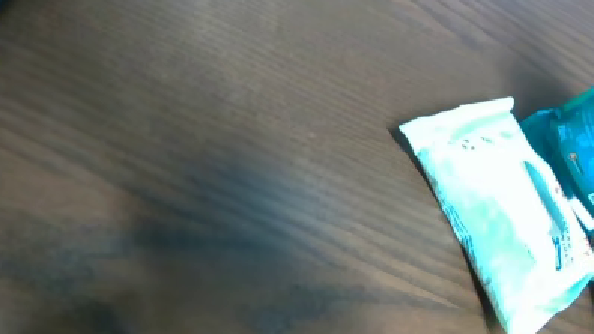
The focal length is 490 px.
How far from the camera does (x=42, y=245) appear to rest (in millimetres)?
178

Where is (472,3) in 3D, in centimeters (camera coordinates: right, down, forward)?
(12.1, -11.1, 34.5)

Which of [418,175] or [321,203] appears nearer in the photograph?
[321,203]

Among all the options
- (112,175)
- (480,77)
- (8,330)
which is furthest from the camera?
(480,77)

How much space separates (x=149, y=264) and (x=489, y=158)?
172 millimetres

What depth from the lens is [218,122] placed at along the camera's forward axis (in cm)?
23.0

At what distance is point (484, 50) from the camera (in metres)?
0.330

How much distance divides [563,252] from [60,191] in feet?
0.742

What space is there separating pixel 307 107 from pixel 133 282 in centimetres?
12.2

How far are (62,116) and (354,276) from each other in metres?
0.144

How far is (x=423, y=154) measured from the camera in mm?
259

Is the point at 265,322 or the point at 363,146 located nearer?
the point at 265,322

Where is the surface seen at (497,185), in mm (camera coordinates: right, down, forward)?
(99, 10, 242)

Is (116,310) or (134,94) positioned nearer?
(116,310)

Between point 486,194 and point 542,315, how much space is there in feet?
0.207

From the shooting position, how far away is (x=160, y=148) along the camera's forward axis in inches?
8.38

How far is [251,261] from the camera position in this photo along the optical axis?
209 millimetres

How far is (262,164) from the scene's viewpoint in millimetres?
230

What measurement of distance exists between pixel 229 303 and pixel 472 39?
0.786 ft

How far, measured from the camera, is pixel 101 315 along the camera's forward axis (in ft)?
0.580

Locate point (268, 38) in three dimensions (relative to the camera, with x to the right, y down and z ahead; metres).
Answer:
(-0.015, -0.067, 0.261)

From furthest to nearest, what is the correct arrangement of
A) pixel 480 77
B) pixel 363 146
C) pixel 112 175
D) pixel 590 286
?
pixel 480 77
pixel 590 286
pixel 363 146
pixel 112 175

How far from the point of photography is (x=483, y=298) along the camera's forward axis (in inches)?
9.81
